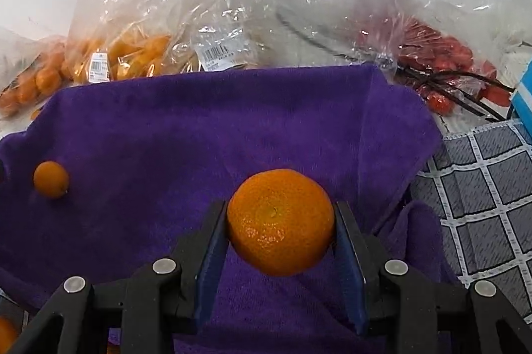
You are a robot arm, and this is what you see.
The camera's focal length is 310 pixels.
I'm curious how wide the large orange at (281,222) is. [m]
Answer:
I'd say 0.039m.
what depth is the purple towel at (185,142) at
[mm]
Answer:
238mm or so.
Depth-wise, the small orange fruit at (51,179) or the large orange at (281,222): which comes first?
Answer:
I'd say the large orange.
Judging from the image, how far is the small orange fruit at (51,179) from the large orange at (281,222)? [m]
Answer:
It comes to 0.206m.
